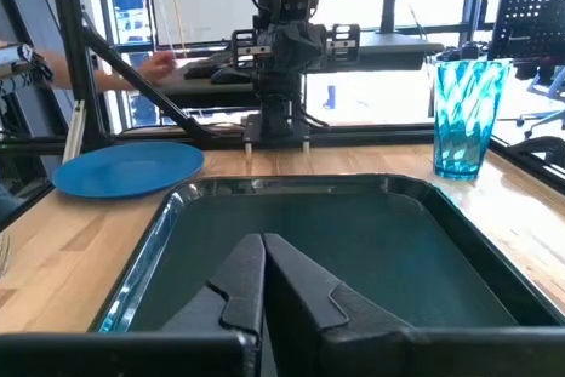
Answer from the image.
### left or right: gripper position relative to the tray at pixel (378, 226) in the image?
left

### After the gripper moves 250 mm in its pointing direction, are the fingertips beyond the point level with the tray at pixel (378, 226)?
no

